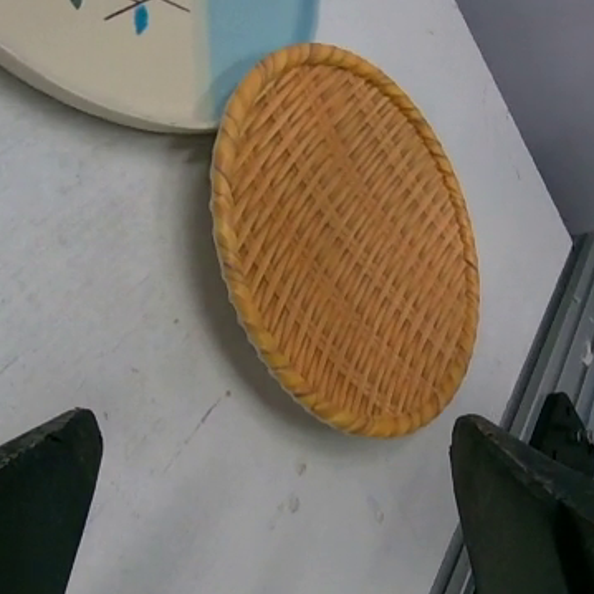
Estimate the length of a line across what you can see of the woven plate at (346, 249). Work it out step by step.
Real span ≈ 17.0 cm
Opposite edges: (286, 50), (403, 433)
Span in pixels = √((403 − 286)² + (433 − 50)²) = 400 px
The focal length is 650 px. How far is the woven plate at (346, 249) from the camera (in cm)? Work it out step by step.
Distance from the camera = focal length × real span / span in pixels = 650 × 17.0 / 400 = 27.6 cm
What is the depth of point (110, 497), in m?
0.21
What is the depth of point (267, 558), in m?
0.26
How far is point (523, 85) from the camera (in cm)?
49.7
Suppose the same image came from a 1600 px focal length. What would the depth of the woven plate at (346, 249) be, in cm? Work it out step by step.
Distance from the camera = focal length × real span / span in pixels = 1600 × 17.0 / 400 = 68.0 cm
